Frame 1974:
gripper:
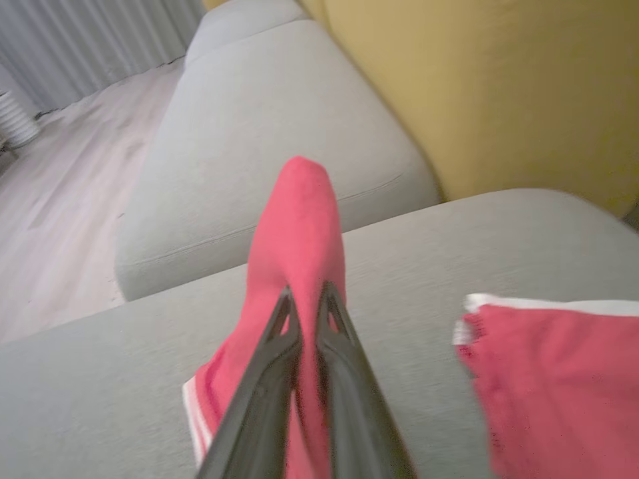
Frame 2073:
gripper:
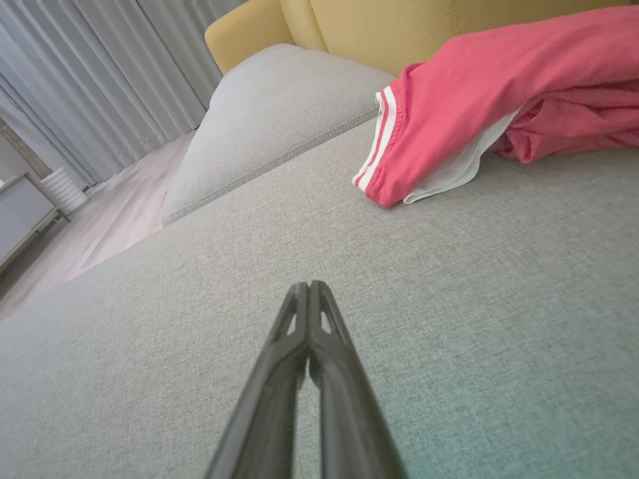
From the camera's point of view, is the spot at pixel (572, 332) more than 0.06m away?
Yes.

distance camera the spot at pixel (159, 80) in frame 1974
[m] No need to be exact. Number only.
2.7

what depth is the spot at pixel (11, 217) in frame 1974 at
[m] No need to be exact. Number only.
1.6

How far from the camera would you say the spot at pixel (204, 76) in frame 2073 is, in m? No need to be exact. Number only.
3.3

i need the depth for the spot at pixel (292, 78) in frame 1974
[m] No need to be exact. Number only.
0.8

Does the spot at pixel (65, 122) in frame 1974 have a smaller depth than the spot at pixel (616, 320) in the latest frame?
No.

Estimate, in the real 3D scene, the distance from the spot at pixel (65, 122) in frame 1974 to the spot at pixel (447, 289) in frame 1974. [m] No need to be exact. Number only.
3.4

